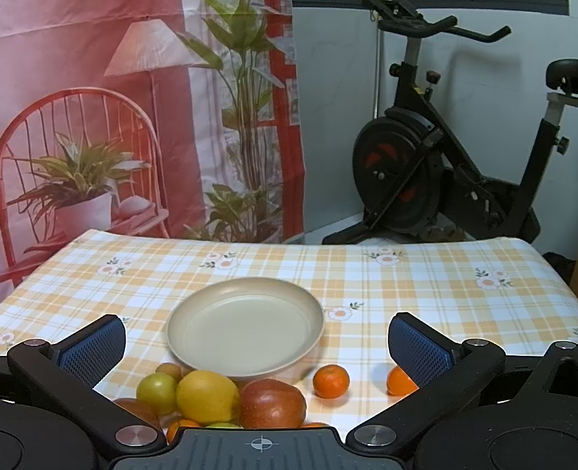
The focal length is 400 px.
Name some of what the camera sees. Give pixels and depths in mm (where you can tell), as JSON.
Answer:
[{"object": "empty plate", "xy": [246, 329], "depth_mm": 512}, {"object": "exercise bike", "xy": [450, 163]}, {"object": "counter", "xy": [439, 293], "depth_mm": 557}]

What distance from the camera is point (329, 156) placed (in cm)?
177.7

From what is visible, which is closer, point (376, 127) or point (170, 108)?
point (170, 108)

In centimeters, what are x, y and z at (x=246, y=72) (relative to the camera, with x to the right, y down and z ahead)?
(-11.3, -44.7, 105.2)

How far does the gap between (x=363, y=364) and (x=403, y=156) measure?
3.877ft

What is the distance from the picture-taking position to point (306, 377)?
0.43 m

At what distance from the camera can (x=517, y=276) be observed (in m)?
0.57

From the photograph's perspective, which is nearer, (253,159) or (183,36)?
(183,36)

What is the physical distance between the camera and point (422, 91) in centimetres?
137.6

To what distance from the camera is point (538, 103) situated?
1217mm

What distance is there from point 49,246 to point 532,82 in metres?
1.59

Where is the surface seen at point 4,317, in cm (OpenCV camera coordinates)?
(-45.6, 13.8, 52.8)

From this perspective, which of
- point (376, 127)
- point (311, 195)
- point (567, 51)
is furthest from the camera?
point (311, 195)

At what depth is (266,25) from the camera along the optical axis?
3.447 ft

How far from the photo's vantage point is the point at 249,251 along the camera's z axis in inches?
27.94

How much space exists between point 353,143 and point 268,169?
642 millimetres

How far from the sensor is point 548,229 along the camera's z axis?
132.0 centimetres

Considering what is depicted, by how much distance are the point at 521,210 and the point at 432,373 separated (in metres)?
1.27
